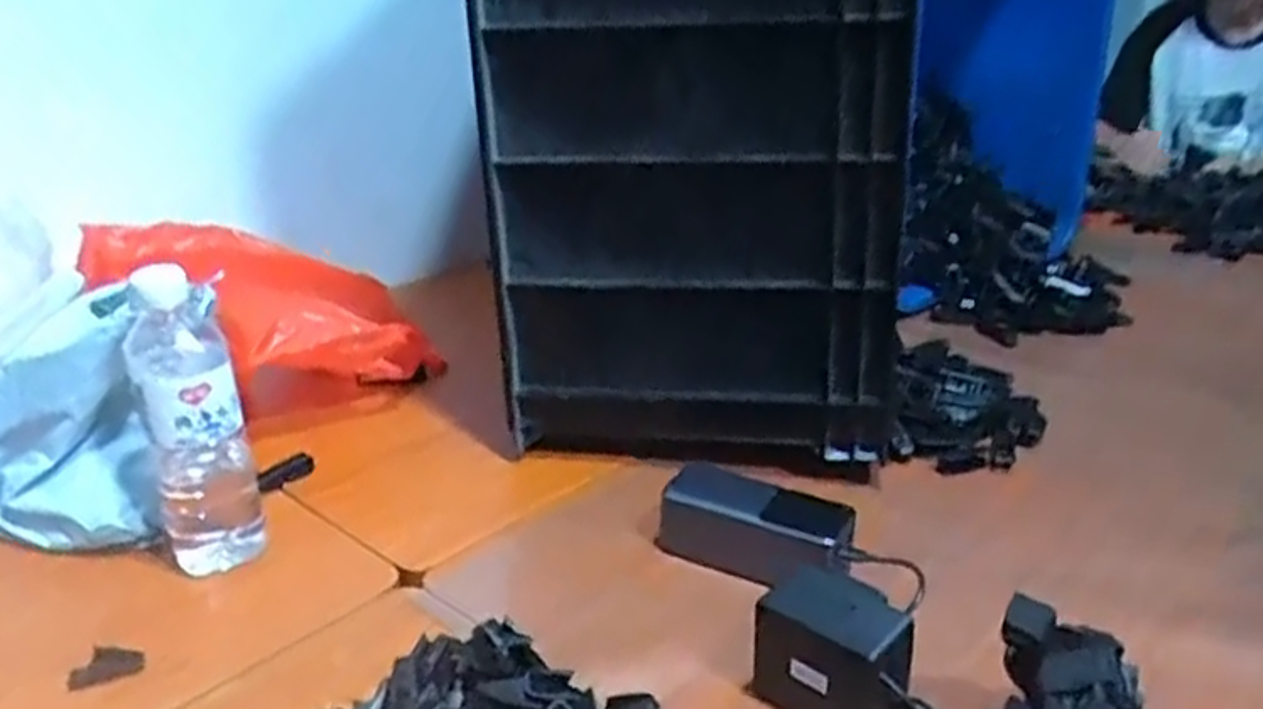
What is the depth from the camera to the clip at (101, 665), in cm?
59.8
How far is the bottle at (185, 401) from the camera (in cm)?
66.6
